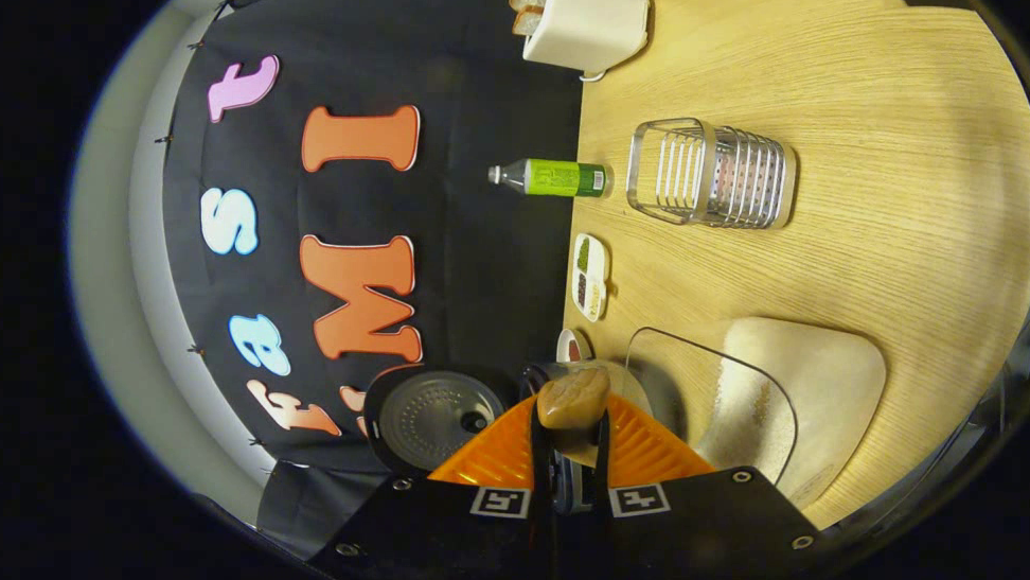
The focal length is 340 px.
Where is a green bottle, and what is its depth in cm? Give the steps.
Position in the image: (536, 176)
Endpoints: (488, 174), (606, 179)
Apparent size = √((606 - 488)² + (179 - 174)²) = 118 px
True size ≈ 19.7 cm
Depth = focal length × true size / apparent size = 340 × 19.7 / 118 = 56.8 cm
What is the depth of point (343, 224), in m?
0.681
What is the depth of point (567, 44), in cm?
40.8
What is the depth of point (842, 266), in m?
0.179
